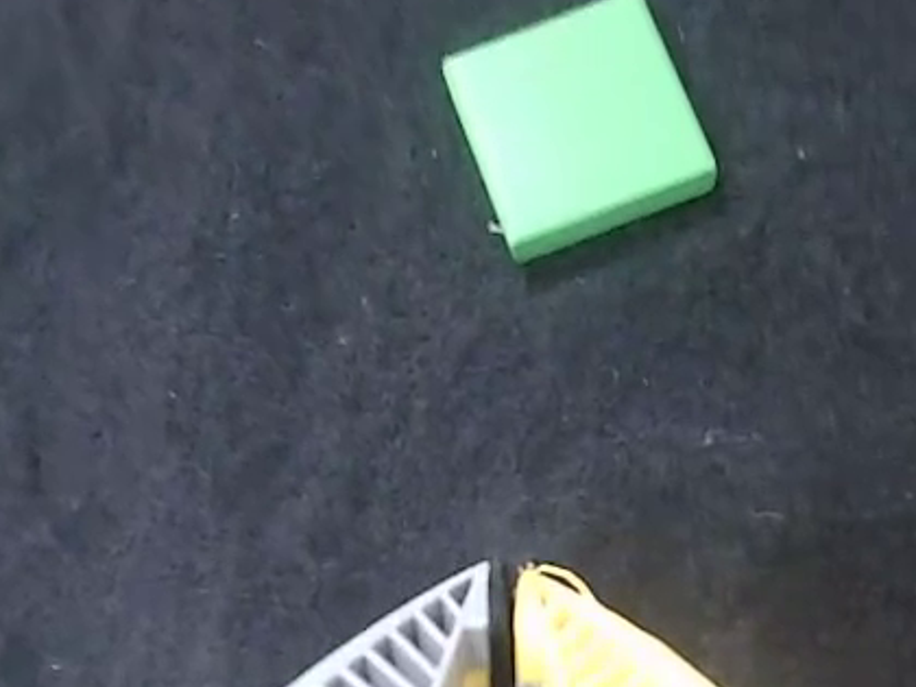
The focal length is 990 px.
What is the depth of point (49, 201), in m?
0.17
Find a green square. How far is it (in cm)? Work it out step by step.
Position in the image: (576, 125)
Opposite edges: (538, 23), (616, 229)
Span in pixels = sqrt((616 - 538)^2 + (229 - 23)^2) = 220 px
True span: about 3.6 cm
Depth = focal length * true span / span in pixels = 990 * 3.6 / 220 = 16.2 cm
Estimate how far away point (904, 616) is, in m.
0.15
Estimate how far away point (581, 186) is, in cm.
15.5
